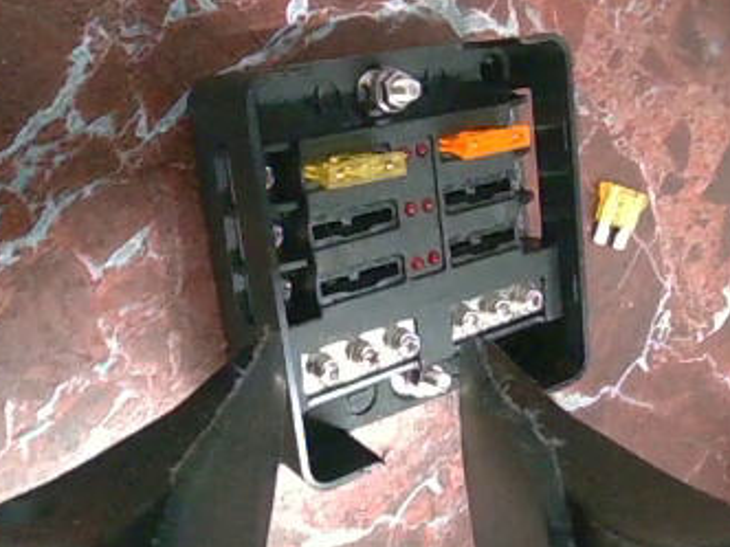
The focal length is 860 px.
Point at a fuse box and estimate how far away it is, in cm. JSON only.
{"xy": [394, 211], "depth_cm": 19.0}
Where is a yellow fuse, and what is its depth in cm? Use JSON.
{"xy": [344, 172], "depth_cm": 17.6}
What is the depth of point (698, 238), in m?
0.290
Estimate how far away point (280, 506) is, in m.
0.213
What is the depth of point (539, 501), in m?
0.079
